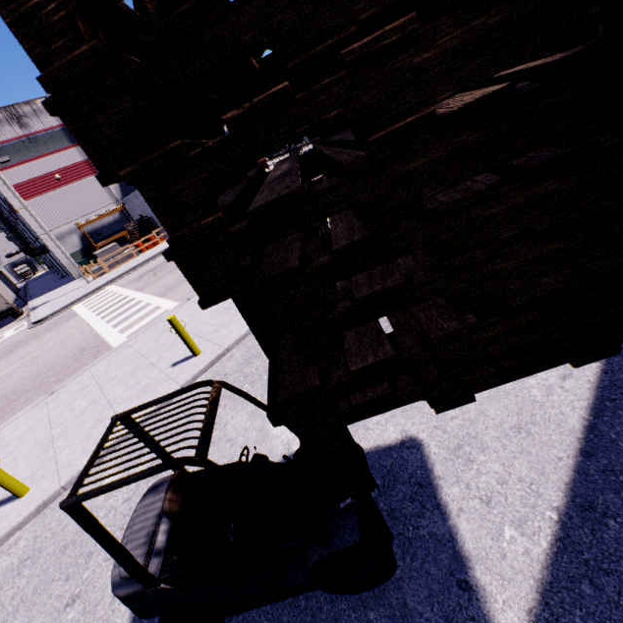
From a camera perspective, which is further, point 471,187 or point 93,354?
point 93,354

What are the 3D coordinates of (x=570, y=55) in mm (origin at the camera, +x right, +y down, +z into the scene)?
(631, -624, 768)

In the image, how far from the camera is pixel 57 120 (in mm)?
29894

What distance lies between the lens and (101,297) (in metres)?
20.6

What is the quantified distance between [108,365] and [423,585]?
1006cm

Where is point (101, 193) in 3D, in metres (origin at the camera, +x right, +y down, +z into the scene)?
(-21.93, -12.34, 32.84)

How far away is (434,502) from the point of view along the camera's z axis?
11.0ft

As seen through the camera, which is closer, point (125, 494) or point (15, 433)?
point (125, 494)

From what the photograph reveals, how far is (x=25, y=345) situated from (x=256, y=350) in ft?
59.5

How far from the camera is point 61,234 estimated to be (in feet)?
102

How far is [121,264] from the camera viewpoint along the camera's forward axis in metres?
27.7

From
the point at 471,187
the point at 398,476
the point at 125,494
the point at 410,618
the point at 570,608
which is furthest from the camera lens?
the point at 125,494

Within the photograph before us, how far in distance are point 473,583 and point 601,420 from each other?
2192mm

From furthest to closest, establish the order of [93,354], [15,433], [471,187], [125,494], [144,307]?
[144,307], [93,354], [15,433], [125,494], [471,187]

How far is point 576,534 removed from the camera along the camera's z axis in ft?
8.97

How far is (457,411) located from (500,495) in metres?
1.09

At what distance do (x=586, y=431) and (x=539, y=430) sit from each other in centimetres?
41

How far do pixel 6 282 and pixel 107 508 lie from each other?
133 feet

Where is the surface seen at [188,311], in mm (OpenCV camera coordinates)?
(-4320, -7, 10998)

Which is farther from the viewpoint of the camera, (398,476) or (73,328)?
(73,328)

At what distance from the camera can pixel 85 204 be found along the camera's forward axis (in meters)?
32.1

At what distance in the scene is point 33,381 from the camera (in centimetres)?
1198

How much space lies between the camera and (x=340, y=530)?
8.88 feet
